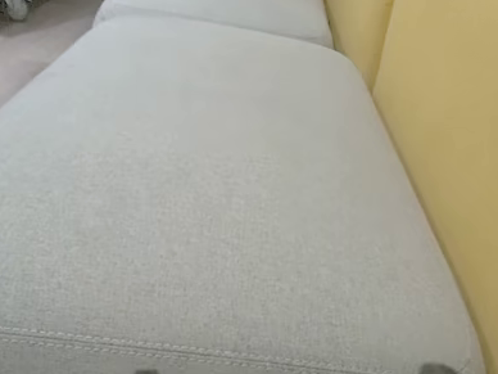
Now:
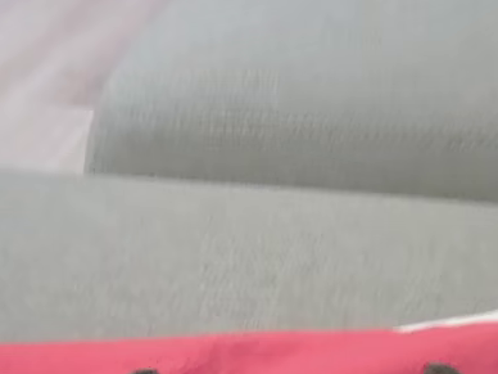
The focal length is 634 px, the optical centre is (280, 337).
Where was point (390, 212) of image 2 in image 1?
out of view
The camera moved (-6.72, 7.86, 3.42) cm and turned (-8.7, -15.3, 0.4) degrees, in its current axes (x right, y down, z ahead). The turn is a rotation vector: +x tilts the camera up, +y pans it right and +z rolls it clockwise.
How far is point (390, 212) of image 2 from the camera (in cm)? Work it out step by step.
In image 1: out of view, so can't triangulate
Depth ≈ 31.5 cm
